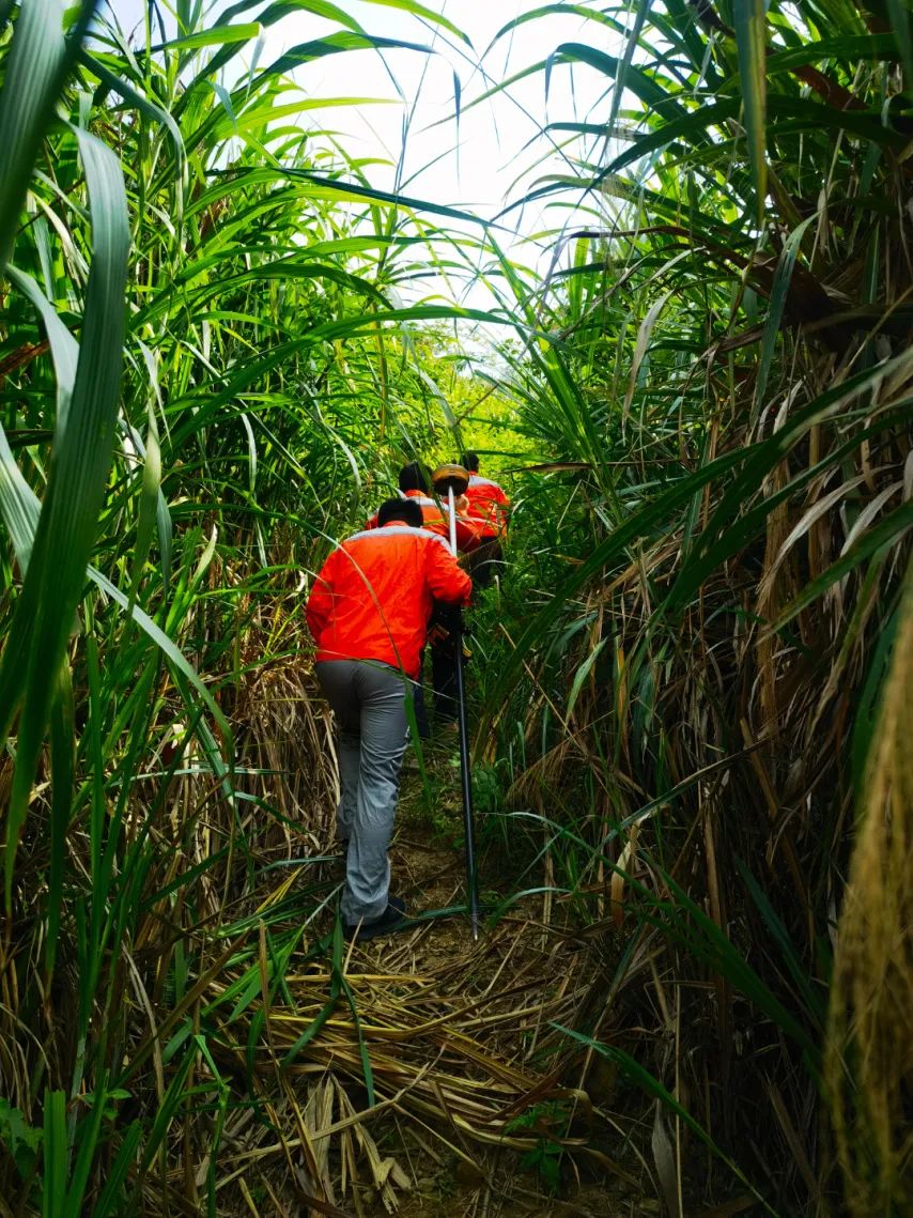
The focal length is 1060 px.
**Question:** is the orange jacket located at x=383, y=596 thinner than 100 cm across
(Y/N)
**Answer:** Y

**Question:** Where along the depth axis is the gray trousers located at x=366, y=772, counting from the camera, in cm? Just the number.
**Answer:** 369.2

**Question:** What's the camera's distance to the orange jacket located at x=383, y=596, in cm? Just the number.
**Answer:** 381.6

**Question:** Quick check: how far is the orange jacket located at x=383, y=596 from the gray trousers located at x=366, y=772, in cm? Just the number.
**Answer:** 63.3

